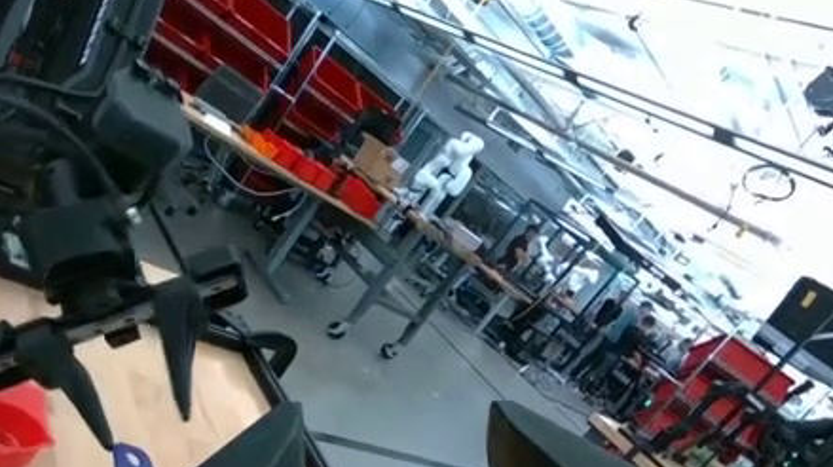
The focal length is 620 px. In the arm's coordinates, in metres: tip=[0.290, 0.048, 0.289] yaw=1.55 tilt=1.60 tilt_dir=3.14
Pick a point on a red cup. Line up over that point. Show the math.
Red cup: at (0, 424)
Where the gripper would land: below the image
Gap right in the image ≈ -0.128 m
Gap up in the image ≈ 0.302 m
Image right, in the arm's axes = (cos(yaw), sin(yaw)) = (cos(1.55), sin(1.55)) = (0.021, 1.000)
Image up, in the arm's axes = (-sin(yaw), cos(yaw)) = (-1.000, 0.021)
Move = gap right × image right + gap up × image up = -0.128 × (0.021, 1.000) + 0.302 × (-1.000, 0.021) = (-0.305, -0.122) m
New position = tip + move = (0.290, 0.048) + (-0.305, -0.122) = (-0.015, -0.074) m
Length of the move = √((-0.305)² + (-0.122)²) = 0.328 m
Already lined up (within 0.02 m)? 0.328 ≥ 0.02, so no
